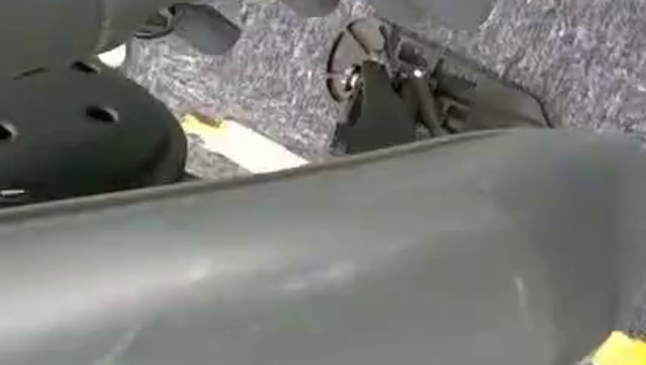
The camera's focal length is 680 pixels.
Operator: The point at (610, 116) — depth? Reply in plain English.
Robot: It's roughly 0.602 m from the lens.
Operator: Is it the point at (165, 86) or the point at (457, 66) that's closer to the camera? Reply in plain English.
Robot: Pretty sure it's the point at (457, 66).
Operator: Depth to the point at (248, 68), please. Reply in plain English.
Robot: Approximately 0.776 m.
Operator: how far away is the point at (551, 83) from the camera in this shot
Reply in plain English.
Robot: The depth is 0.620 m.
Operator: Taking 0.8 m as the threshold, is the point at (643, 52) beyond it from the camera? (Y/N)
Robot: N
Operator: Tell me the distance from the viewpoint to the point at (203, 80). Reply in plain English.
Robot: Depth: 0.811 m.
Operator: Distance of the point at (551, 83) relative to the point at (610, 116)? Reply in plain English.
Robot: It comes to 0.059 m.
